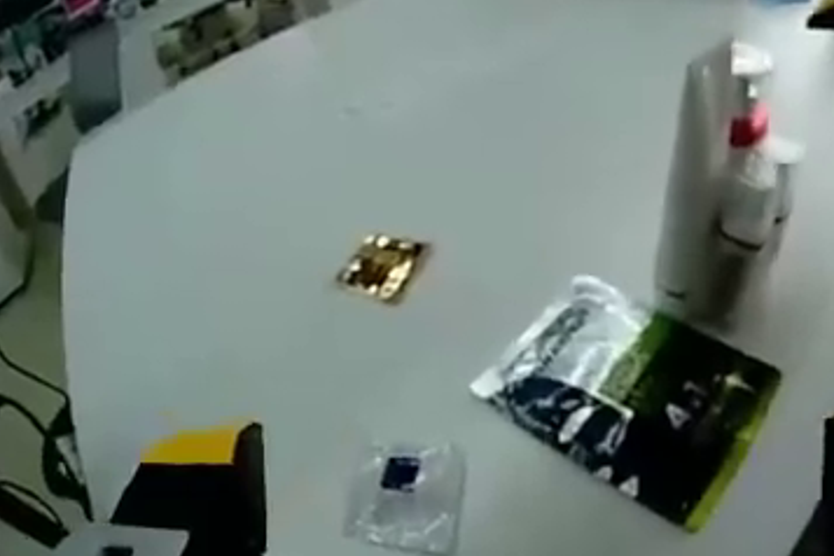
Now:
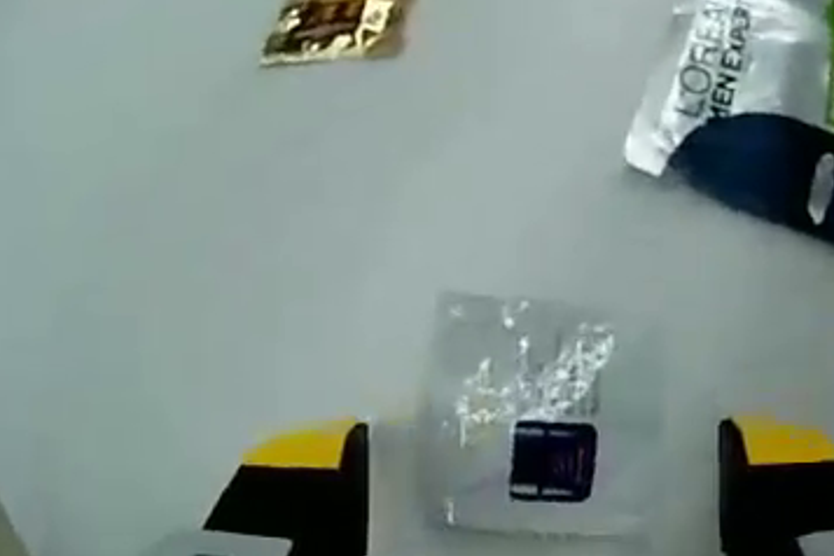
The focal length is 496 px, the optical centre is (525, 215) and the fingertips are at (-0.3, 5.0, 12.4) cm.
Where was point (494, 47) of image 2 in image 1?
[442, 315]
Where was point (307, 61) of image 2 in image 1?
[354, 293]
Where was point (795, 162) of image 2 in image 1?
[565, 410]
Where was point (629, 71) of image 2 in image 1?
[501, 341]
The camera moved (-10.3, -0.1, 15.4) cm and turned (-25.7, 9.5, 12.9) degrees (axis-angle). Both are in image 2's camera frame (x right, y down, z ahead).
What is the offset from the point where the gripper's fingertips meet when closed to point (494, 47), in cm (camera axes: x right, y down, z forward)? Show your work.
Same point in image 1: (442, 315)
Lens distortion: small
Without the rotation = (442, 315) rotated by (25.7, -9.5, -12.9) degrees = (353, 116)
Shift in x = 353 - 494 = -141 px
Pixels from centre = 353 - 525 = -172 px
Depth = (focal length · move right - pixels from centre · move ahead) / shift = (496 · (-10.3) - (-172) · 15.4) / (-141) = (-5108.8 - (-2648.8)) / (-141) = -2460 / (-141) = 17.4 cm
Right of the camera ≈ -1.2 cm
Down from the camera ≈ -6.1 cm
Offset = (right, down, depth) - fingertips = (-1.2, -6.1, 17.4) - (-0.3, 5.0, 12.4) = (-0.9, -11.1, 5.0) cm
Between the fingers? no
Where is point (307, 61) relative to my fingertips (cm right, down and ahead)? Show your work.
Same point in image 1: (354, 293)
Lens distortion: too large to triangulate
Depth by eye ≈ 17.7 cm
Right of the camera ≈ -8.7 cm
Down from the camera ≈ -6.1 cm
Offset = (right, down, depth) - fingertips = (-8.7, -6.1, 17.7) - (-0.3, 5.0, 12.4) = (-8.4, -11.1, 5.3) cm
Between the fingers? no
